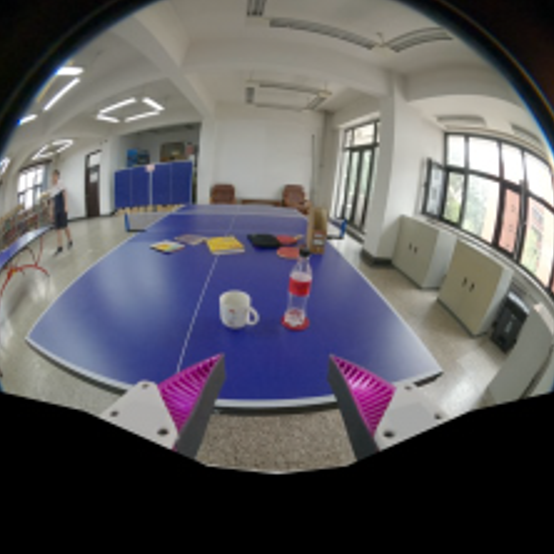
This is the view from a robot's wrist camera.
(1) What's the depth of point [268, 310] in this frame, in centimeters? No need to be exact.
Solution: 74
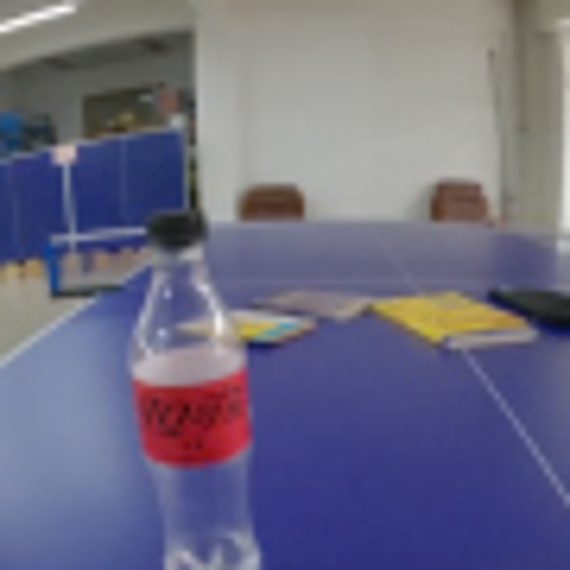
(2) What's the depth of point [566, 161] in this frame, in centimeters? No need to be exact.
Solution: 568
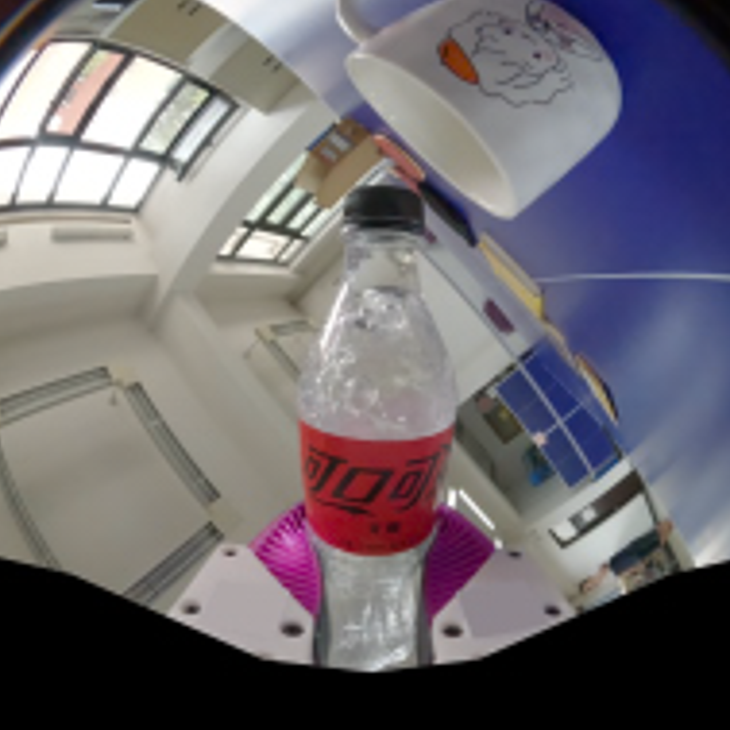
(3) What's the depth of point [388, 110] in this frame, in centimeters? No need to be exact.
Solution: 13
